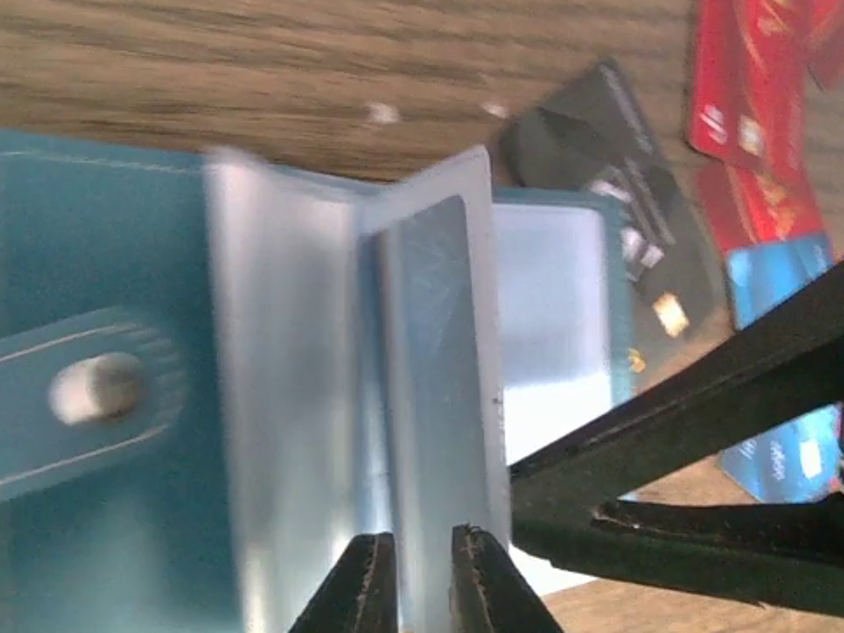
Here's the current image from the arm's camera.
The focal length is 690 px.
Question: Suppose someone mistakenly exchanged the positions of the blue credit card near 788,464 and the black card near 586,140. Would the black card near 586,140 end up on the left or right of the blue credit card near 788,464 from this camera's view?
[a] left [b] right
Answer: b

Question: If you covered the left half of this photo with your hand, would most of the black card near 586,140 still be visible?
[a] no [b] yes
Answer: b

